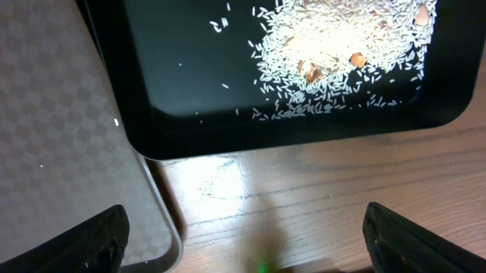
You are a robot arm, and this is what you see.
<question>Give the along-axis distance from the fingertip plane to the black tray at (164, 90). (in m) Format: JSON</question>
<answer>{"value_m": 0.143}</answer>
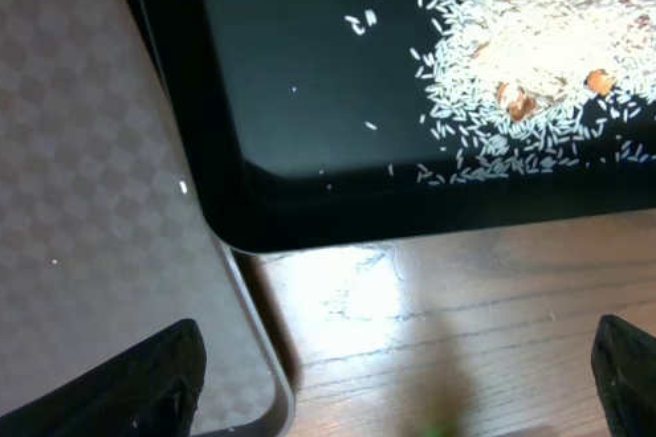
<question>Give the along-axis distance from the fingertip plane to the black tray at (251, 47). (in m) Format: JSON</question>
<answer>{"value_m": 0.148}</answer>
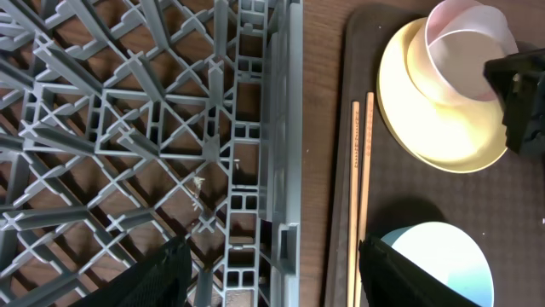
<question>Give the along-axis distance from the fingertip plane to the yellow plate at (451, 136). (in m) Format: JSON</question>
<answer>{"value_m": 0.231}</answer>
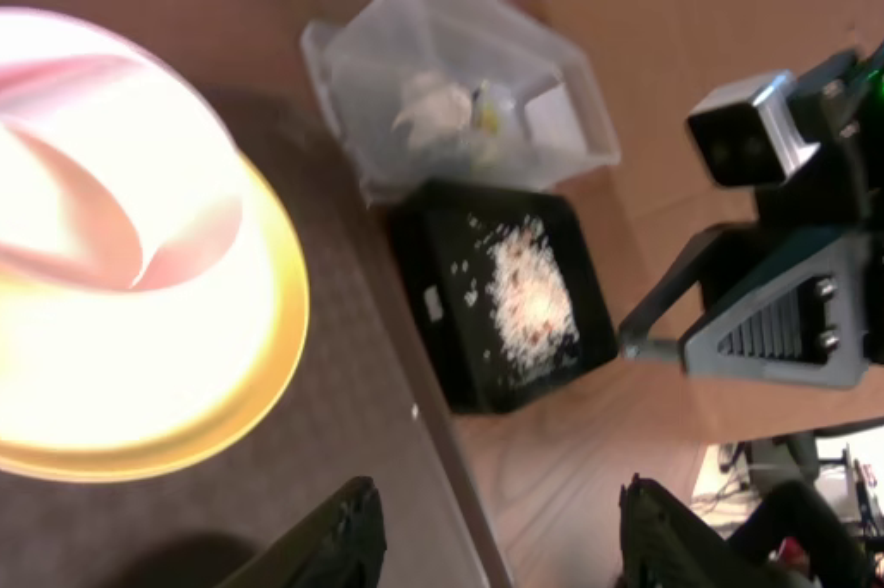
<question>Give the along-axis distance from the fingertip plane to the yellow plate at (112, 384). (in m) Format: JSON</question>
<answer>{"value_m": 0.132}</answer>
